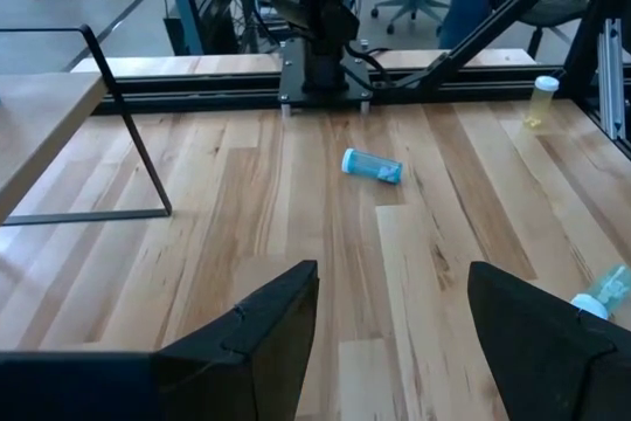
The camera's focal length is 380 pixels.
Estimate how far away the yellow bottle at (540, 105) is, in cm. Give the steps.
Real size ≈ 6.6 cm
Opposite edges: (535, 127), (548, 77)
Size in the image = √((548 - 535)² + (127 - 77)²) = 52 px
Distance = focal length · real size / size in the image = 380 · 6.6 / 52 = 48.2 cm
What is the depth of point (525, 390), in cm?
7.8
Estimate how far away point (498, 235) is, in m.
0.363
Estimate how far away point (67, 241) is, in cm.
35.0
